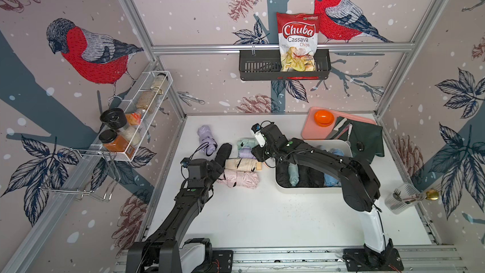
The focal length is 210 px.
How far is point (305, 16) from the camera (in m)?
0.83
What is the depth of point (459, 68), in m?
0.74
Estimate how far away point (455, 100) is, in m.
0.76
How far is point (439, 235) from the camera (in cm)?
84.9
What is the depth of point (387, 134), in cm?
118.3
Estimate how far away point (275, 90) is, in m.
1.18
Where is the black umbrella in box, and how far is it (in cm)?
(282, 169), 92.6 cm
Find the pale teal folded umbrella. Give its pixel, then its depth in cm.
(294, 176), 89.6 cm
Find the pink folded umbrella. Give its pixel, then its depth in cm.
(233, 178), 90.8 cm
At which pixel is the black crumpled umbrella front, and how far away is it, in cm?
(316, 176), 91.1 cm
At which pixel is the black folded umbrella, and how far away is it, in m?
(305, 172), 0.924 m
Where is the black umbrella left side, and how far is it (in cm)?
(223, 153), 102.6 cm
